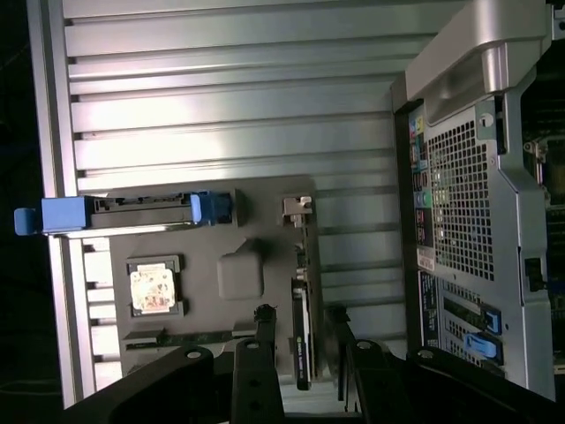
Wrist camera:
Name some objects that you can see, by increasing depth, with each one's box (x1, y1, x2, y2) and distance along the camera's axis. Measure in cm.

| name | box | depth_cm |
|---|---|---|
| black blue-handled bracket | [14, 192, 233, 236] | 21.0 |
| silver computer case | [392, 0, 561, 398] | 24.7 |

